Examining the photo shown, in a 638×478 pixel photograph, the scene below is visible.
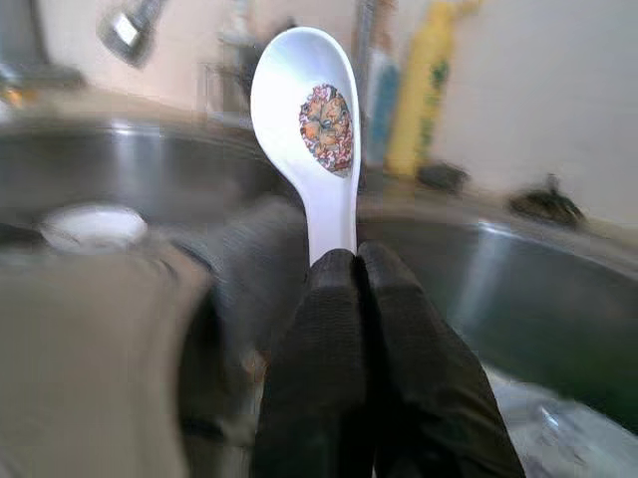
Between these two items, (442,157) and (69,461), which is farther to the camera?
(442,157)

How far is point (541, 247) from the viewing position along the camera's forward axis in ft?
1.21

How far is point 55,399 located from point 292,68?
0.16 m

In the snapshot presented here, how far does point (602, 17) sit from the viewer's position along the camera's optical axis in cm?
37.4

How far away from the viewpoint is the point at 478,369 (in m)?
0.07

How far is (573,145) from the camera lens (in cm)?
41.4

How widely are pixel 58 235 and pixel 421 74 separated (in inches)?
19.61

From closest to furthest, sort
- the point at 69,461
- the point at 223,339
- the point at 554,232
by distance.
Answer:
the point at 69,461 < the point at 223,339 < the point at 554,232

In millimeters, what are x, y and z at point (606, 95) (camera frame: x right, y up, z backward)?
(278, 134, -389)

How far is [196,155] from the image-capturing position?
1.853ft

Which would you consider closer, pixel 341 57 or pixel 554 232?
pixel 341 57

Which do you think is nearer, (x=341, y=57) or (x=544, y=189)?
(x=341, y=57)

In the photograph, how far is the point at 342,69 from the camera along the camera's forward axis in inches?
5.44

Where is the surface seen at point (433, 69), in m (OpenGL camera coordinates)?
(0.122, 0.175, -0.428)

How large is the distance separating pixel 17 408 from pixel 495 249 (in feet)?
1.21

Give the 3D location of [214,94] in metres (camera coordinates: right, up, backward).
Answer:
(-0.153, 0.207, -0.596)

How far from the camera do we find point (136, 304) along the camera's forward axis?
21.7cm

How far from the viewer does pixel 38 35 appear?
87.3 cm

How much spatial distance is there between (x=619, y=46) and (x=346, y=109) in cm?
37.7

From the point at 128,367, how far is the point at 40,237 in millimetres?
453

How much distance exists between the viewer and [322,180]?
148 millimetres

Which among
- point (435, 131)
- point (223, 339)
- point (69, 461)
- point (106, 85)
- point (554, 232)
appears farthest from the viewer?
point (106, 85)

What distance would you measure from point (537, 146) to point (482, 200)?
0.08m
